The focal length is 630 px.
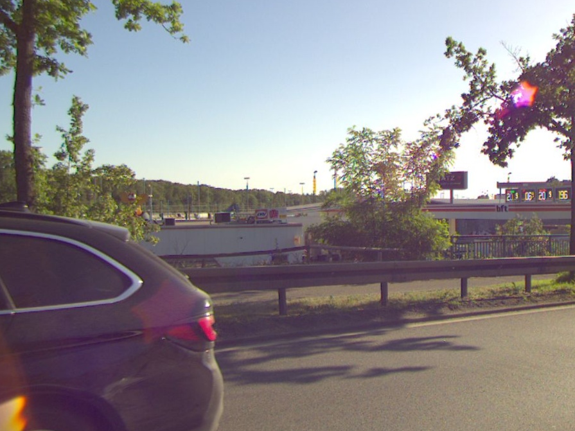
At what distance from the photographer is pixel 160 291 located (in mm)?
3298

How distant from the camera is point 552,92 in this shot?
592 inches

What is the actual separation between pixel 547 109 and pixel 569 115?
55cm

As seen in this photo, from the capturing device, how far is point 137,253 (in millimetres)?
3275

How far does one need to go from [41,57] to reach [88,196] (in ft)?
19.0

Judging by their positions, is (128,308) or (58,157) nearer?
(128,308)

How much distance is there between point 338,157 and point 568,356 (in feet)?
34.0

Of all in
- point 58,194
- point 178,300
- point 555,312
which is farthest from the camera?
point 58,194

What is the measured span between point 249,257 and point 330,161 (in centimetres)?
1342

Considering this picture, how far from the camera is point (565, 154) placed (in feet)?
50.9

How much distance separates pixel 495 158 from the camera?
13.8 meters

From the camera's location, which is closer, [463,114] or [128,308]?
[128,308]

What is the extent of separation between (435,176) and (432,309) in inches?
268

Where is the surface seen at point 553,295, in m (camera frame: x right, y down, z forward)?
(5.05, 1.46, 11.76)

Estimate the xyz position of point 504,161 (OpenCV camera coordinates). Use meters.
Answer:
(4.83, -1.16, 13.85)

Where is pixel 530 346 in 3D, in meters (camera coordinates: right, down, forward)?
(2.90, 1.50, 7.39)

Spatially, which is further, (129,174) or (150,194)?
(150,194)

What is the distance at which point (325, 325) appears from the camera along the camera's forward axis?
3.74m

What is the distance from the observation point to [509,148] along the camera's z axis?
45.0 ft

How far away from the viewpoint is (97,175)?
12.7 m

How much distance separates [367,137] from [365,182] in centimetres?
113

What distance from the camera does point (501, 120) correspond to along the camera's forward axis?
45.9ft

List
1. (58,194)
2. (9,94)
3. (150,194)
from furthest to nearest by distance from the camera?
(150,194) > (58,194) > (9,94)
